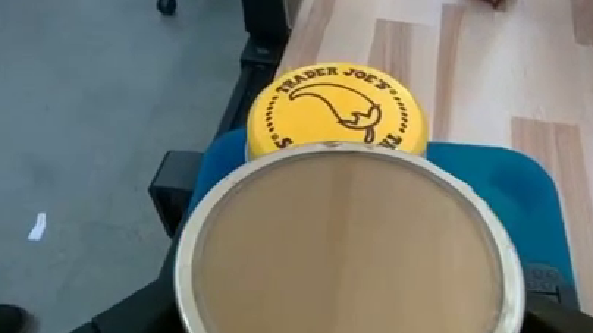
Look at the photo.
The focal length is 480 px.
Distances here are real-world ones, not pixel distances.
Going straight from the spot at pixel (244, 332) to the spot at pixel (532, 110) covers 26cm.
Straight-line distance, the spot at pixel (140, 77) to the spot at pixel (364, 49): 136cm.
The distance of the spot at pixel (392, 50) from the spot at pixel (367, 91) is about 20cm.
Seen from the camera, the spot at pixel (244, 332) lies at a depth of 7cm.
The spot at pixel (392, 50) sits 32cm from the camera.
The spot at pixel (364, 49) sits 32cm from the camera.
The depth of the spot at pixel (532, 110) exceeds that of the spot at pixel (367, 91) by 15cm.
